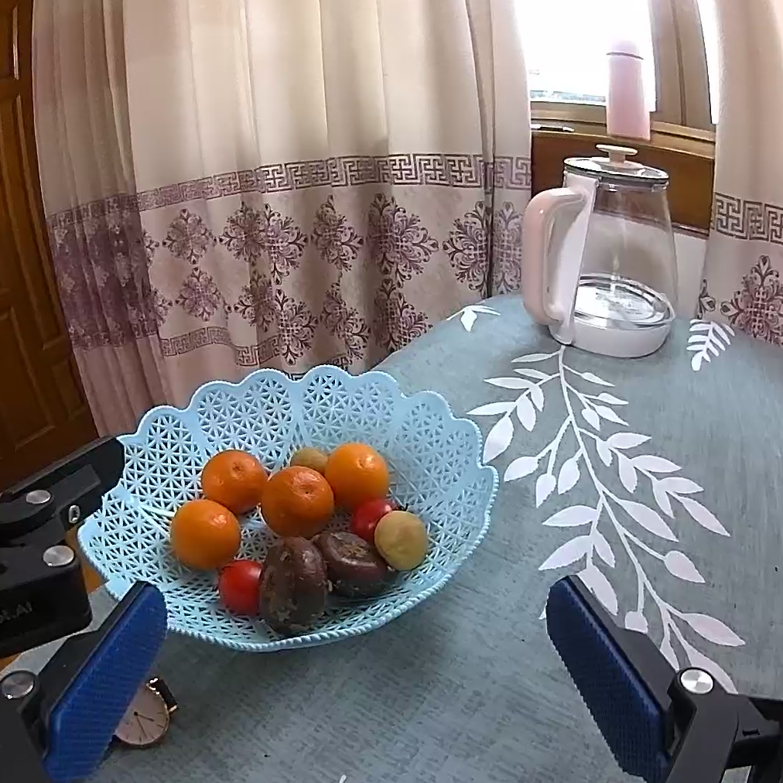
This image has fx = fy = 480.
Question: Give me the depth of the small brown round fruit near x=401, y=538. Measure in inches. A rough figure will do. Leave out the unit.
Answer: 9

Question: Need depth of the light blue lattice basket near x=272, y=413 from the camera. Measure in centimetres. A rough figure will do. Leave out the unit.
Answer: 33

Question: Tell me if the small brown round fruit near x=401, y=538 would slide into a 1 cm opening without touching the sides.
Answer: no

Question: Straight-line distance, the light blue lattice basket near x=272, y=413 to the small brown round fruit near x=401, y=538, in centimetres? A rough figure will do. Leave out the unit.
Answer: 15

